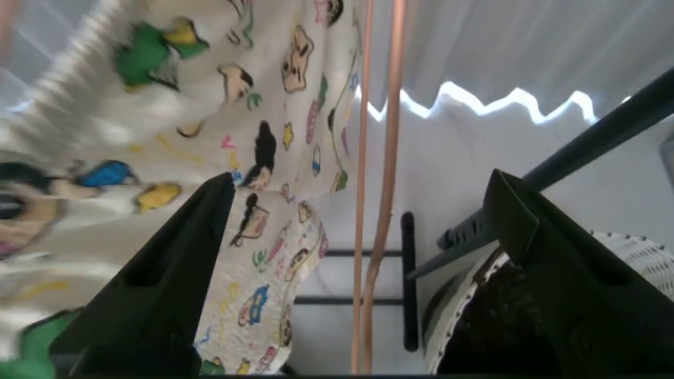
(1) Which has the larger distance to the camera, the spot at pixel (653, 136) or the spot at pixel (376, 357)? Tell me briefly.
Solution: The spot at pixel (653, 136) is further.
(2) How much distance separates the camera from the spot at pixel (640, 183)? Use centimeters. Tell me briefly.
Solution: Approximately 112.3 cm.
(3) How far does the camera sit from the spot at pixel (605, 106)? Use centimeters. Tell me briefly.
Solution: I'd say 115.1 cm.
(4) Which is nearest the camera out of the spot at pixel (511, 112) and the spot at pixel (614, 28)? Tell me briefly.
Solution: The spot at pixel (614, 28) is closer.
